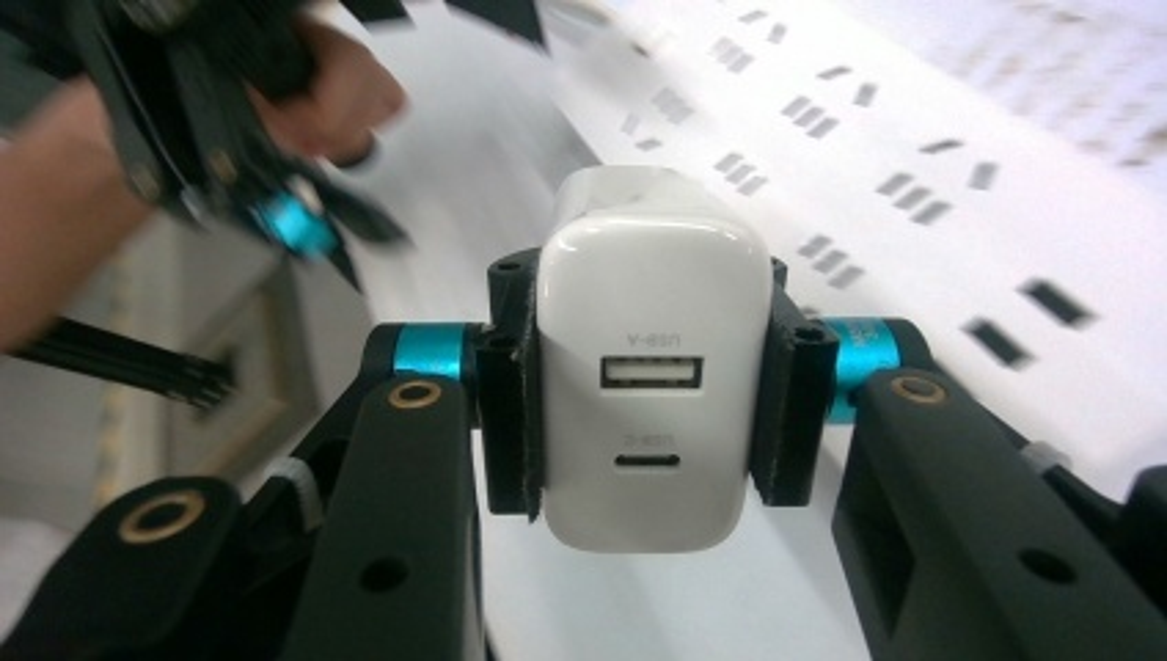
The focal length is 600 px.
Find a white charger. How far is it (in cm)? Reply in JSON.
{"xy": [653, 285], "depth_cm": 8.5}
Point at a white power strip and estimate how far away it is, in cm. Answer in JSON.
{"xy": [937, 216], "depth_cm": 14.6}
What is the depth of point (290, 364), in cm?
170.5
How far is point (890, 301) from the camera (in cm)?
14.4
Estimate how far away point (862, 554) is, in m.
0.075
